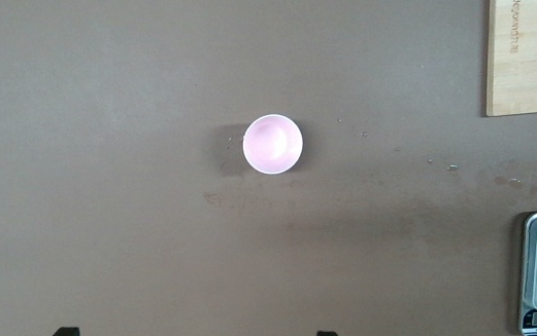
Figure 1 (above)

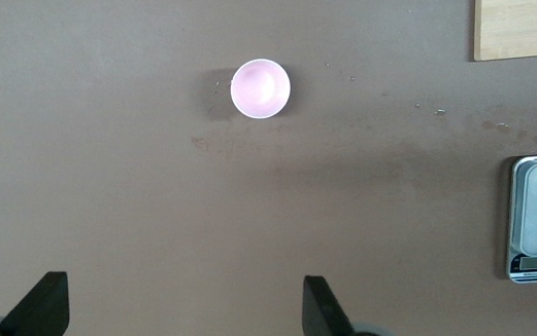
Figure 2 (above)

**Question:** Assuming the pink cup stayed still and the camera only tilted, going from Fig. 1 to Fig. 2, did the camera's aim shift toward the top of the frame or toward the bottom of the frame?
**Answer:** toward the bottom of the frame

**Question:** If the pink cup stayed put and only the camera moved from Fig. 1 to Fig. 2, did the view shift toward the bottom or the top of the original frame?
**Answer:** the bottom

